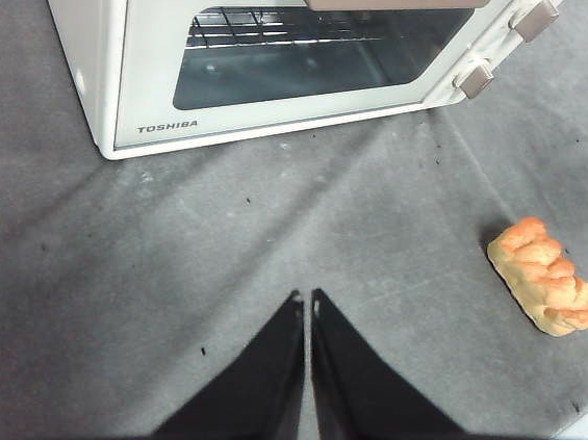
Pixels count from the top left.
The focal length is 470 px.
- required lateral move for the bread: right
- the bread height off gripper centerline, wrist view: down 15.1cm
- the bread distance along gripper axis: 22.4cm
